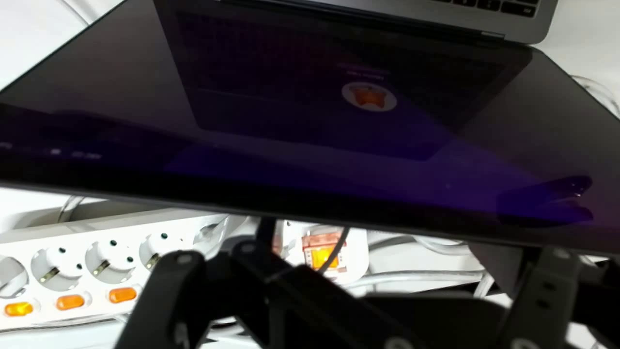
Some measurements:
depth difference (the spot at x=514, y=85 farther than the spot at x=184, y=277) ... 10.5 cm
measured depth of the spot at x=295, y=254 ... 27.9 cm
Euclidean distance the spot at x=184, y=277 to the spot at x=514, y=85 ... 20.0 cm
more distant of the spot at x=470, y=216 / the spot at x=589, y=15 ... the spot at x=589, y=15
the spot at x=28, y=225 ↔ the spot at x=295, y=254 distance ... 23.9 cm
